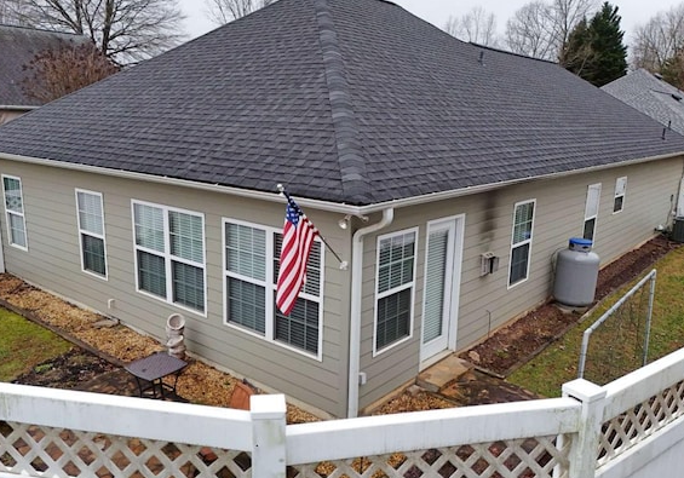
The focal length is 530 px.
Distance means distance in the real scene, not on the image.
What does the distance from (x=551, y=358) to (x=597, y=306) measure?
2844mm

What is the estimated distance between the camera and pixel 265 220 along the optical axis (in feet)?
20.3

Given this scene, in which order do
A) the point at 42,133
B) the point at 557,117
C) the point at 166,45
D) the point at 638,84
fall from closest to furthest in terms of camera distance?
the point at 42,133
the point at 557,117
the point at 638,84
the point at 166,45

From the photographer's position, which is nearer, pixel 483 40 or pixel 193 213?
pixel 193 213

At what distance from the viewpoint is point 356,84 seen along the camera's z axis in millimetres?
7409

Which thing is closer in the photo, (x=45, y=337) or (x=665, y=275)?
(x=45, y=337)

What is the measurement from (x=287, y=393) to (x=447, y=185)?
3.14 meters

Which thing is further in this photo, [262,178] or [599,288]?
[599,288]

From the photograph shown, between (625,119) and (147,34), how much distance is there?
2885 cm

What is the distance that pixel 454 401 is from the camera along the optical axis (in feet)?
21.0

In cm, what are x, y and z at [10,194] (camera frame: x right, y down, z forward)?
(-656, -88, 1034)

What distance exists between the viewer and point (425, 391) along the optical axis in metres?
6.64

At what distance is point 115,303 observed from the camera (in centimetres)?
859

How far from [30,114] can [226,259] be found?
7.15 m

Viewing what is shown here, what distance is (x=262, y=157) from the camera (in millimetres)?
6344

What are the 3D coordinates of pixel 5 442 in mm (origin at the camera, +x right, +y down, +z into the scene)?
(-1778, 1074, 2752)

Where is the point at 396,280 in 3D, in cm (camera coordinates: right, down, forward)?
(64, 49, 623)

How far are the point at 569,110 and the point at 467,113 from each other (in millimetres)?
5527

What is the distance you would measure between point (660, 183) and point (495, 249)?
9762 mm

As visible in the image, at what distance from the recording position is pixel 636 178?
1327 centimetres

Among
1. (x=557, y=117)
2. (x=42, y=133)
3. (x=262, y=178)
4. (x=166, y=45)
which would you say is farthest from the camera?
(x=166, y=45)

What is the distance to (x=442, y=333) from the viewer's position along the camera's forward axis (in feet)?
24.6

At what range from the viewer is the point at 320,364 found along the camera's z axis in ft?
19.4
